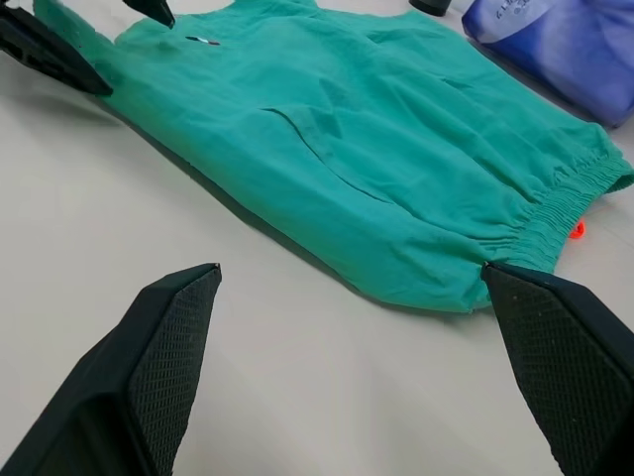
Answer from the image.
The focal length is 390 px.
<question>I'd like the distance from the camera to the shorts located at (377, 158). (Use n/a if it's out of view.)</question>
<answer>In camera coordinates, the shorts located at (377, 158) has a depth of 257mm.</answer>
<question>The spot at pixel (517, 22) from the spot at pixel (130, 332), distance?</question>
<answer>Between the spot at pixel (517, 22) and the spot at pixel (130, 332), the distance is 570mm.</answer>
<question>What distance is the spot at pixel (500, 307) from the camera at?</question>
<answer>Relative to the camera, the spot at pixel (500, 307) sits at a depth of 94mm.</answer>
